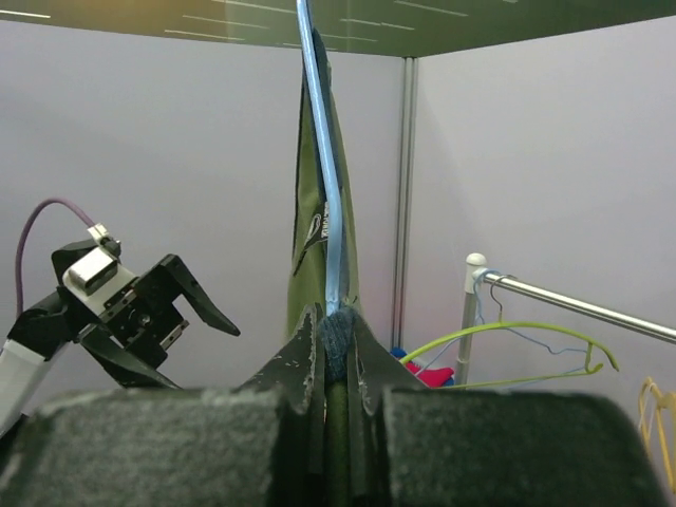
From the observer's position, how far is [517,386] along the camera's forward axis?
3.181 feet

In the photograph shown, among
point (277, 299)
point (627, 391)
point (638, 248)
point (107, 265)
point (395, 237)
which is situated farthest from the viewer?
point (395, 237)

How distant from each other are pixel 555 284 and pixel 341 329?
0.851 metres

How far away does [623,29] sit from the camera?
0.671m

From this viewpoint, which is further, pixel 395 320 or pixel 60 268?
pixel 395 320

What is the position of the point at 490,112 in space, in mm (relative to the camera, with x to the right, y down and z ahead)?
(325, -318, 899)

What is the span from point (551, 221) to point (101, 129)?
899mm

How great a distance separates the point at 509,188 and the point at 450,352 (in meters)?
0.480

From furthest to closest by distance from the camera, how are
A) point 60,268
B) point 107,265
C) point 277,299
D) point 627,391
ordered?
point 277,299 → point 627,391 → point 60,268 → point 107,265

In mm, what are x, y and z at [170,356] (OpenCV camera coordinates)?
(-393, 225, 942)

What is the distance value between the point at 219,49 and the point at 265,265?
484 mm

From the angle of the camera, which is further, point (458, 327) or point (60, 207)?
point (458, 327)

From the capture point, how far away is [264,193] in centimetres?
96.9

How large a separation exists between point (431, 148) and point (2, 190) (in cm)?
91.4

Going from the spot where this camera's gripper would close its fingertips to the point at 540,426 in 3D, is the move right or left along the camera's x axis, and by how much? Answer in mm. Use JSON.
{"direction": "right", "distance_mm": 17}

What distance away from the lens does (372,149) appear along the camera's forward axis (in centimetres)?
108.6

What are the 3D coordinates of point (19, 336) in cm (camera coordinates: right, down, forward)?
(-40.2, 9.8, 50.9)

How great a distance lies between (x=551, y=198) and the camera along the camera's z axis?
0.818 metres

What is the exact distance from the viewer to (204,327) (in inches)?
38.05

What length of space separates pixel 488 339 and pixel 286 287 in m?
0.519

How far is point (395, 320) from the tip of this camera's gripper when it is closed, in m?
1.157

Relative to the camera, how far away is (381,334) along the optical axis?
127.4cm

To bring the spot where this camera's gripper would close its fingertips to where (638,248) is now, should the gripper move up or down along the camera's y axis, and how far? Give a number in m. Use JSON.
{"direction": "up", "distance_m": 0.035}

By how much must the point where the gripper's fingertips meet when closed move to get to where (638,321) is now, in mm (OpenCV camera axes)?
(355, 57, 339)

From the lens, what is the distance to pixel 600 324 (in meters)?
0.780

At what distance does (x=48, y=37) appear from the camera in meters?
0.715

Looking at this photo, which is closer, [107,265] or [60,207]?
[107,265]
